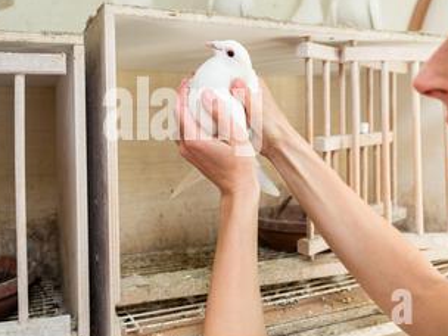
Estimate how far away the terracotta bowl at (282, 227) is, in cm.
126.1
